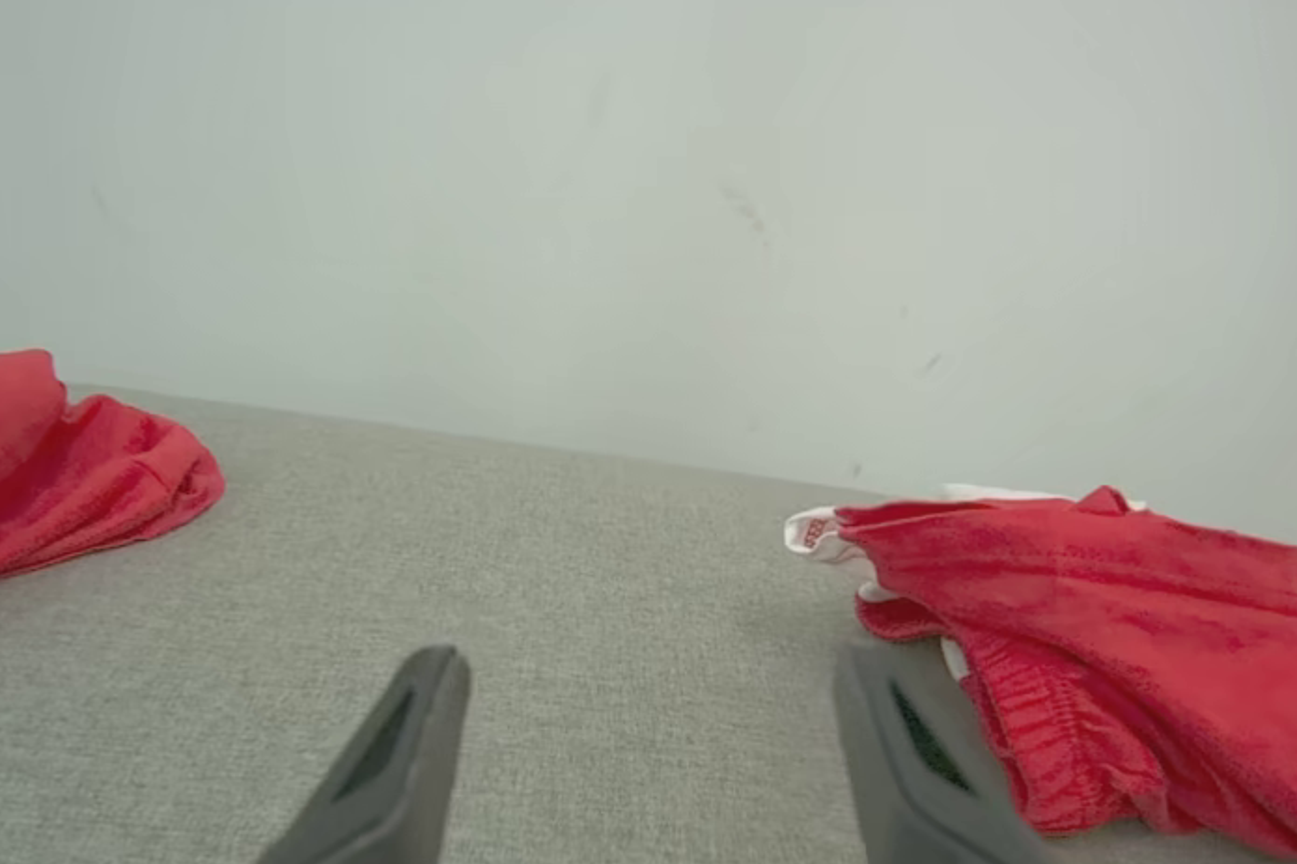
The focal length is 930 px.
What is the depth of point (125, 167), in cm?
59.3
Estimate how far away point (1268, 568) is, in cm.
23.5
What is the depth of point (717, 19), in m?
0.56
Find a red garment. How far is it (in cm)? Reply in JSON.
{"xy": [1178, 711], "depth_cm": 22.1}
